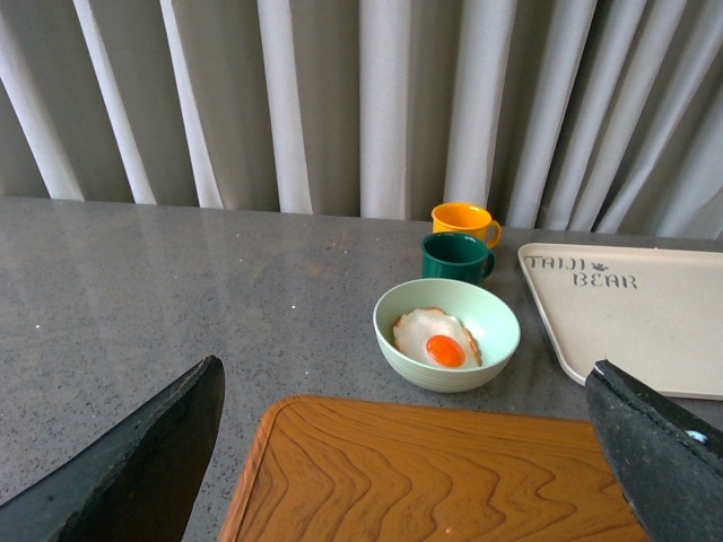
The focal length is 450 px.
Figure out whether the green bowl at [490, 321] lies left or right of the hand.
Right.
From the jaws, how far left or right is the wooden board at [340, 469]?
Left by 2.3 cm.
Teleop question: on the wrist feed, do I drive up or down to aim at the wooden board at [340, 469]?
Down.
